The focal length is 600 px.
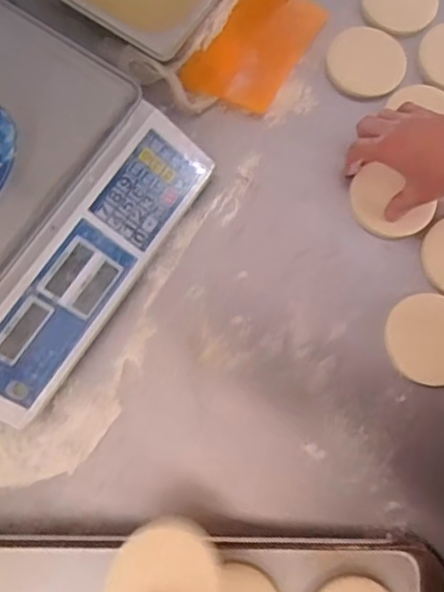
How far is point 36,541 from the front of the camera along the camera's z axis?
0.597 meters

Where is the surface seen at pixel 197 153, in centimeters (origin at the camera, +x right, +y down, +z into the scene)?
(-2.7, -15.6, 64.6)

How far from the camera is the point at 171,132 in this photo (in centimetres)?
62.3

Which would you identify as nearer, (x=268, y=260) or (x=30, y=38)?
(x=30, y=38)

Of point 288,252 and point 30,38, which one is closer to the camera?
point 30,38

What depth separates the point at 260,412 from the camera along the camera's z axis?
0.648 m

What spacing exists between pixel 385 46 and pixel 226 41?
0.647 feet

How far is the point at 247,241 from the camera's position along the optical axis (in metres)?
0.672

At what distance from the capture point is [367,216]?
0.669 m

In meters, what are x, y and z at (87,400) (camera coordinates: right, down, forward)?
(-0.137, 0.104, 0.655)

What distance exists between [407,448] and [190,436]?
0.224 m

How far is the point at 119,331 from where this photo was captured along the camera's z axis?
2.202ft

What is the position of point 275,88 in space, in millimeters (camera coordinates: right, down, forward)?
(66, -257, 716)

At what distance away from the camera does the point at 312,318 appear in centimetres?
66.6

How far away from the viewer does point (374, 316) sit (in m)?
0.665

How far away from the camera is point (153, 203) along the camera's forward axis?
24.70 inches

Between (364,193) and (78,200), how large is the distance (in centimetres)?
31.0

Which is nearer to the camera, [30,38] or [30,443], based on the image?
[30,38]

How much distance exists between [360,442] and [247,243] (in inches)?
9.47

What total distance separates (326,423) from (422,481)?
114 millimetres

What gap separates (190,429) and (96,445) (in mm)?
94
